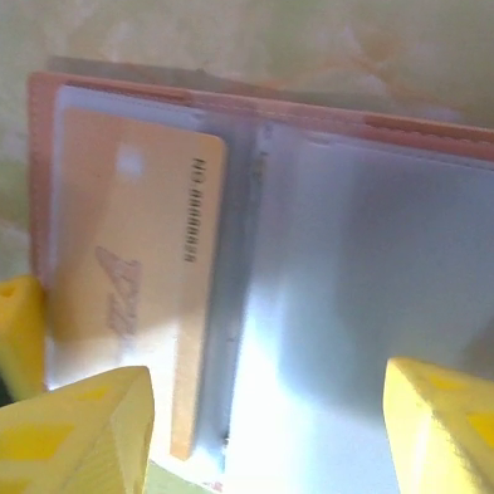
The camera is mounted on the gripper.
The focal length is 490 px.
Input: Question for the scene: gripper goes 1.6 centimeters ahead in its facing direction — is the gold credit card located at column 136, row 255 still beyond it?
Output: Yes.
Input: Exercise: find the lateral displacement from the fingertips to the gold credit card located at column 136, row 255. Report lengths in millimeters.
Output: left: 33
